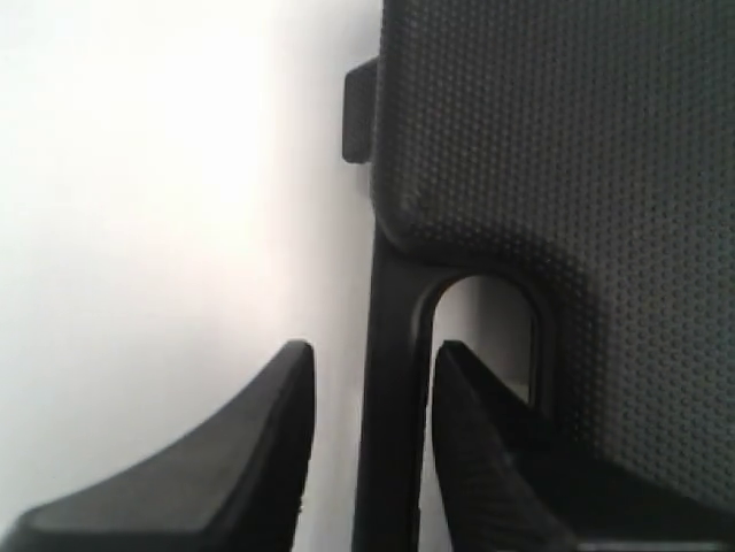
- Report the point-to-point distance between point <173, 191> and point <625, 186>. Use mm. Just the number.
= 141
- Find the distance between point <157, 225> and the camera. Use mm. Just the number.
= 188
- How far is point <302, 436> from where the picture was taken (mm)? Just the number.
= 105
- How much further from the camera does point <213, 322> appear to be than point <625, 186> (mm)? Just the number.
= 83
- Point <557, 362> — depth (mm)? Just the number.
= 99
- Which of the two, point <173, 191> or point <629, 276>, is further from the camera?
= point <173, 191>
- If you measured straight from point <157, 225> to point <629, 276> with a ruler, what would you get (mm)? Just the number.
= 147
